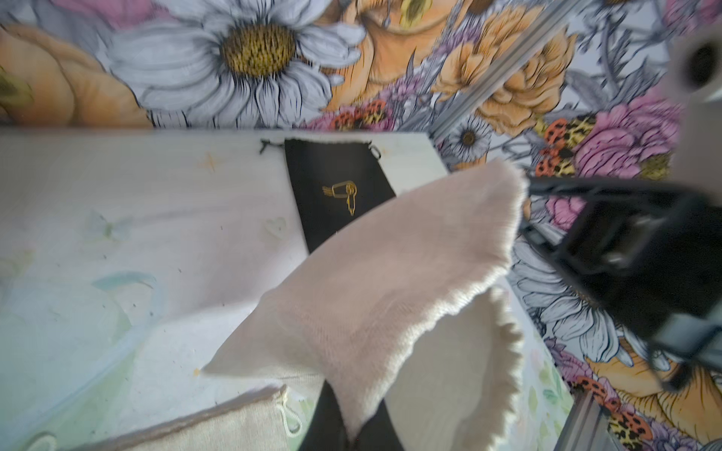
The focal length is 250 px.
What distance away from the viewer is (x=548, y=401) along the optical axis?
0.528m

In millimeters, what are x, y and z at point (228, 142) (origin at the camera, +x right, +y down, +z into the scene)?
(-209, -118, 423)

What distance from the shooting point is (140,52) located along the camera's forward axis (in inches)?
11.69

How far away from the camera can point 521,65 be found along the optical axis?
613mm

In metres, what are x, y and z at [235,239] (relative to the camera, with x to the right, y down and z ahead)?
(-0.167, 0.028, 0.362)

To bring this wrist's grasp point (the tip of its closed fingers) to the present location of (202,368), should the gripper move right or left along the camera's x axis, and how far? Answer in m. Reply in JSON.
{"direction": "left", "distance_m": 0.168}

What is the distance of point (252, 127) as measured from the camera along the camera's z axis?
477 mm

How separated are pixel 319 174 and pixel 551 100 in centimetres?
55.9

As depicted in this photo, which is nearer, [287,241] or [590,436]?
[287,241]

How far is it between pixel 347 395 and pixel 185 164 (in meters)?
0.409

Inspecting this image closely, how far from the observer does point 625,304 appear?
13.3 centimetres

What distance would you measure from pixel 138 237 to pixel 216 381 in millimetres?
186

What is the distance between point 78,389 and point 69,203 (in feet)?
0.621

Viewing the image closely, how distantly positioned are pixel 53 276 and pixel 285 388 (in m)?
0.270

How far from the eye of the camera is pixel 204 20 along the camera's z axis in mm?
299

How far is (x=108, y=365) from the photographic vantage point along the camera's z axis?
251 mm

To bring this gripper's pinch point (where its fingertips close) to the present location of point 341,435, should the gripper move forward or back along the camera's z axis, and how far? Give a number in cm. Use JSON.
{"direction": "back", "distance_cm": 3.6}

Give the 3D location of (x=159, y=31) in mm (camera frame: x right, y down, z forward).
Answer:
(-221, -200, 288)

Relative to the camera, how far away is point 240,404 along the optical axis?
0.283m

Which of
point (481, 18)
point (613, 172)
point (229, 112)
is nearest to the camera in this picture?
point (229, 112)

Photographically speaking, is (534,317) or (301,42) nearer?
(301,42)

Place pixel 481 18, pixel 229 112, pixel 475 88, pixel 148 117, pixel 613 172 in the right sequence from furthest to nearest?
pixel 475 88 → pixel 613 172 → pixel 481 18 → pixel 229 112 → pixel 148 117

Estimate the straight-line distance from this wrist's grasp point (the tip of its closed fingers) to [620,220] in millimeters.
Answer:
163

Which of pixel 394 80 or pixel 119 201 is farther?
pixel 394 80

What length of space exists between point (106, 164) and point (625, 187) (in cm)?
50.4

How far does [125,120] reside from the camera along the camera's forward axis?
1.159ft

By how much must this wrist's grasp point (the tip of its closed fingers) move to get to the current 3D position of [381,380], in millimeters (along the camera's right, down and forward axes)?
(8, -8, -24)
